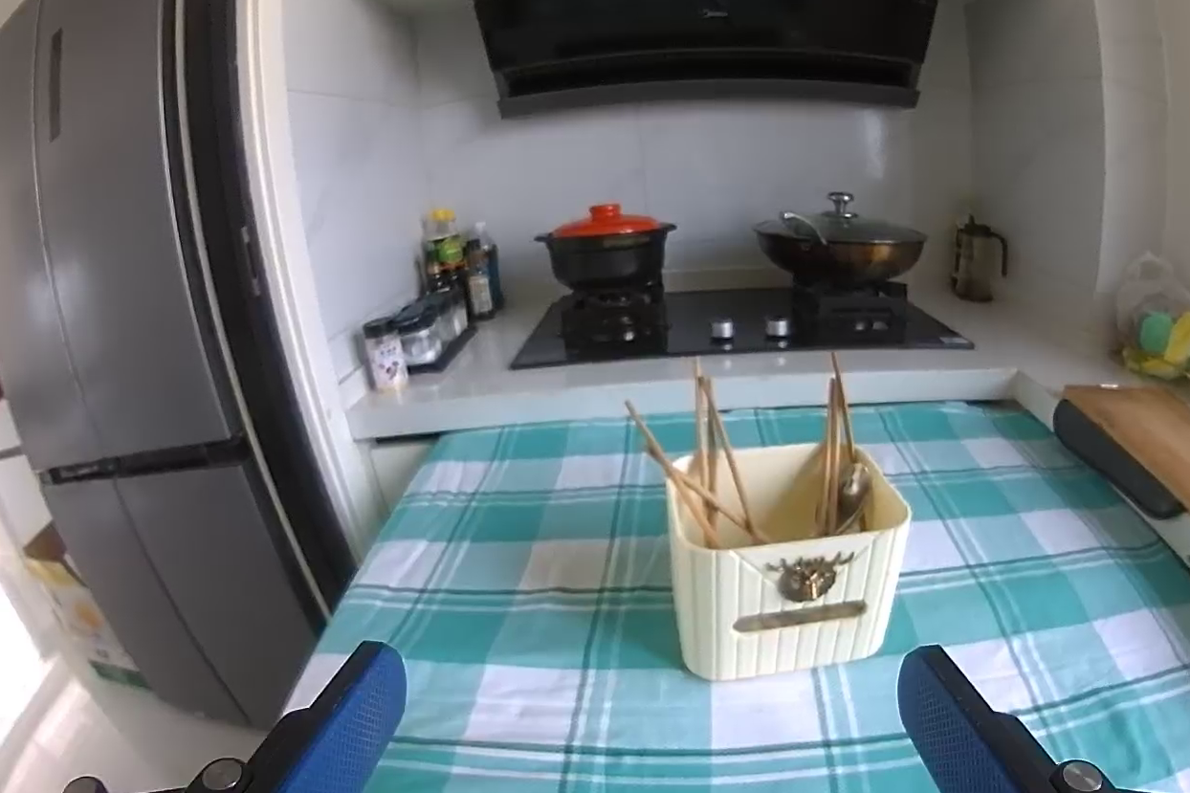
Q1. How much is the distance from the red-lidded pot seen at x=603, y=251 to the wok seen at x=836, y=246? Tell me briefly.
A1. Around 379 millimeters, point to point.

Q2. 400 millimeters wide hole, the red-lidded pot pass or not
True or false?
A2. True

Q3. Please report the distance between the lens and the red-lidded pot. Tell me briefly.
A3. 921 millimeters from the camera.

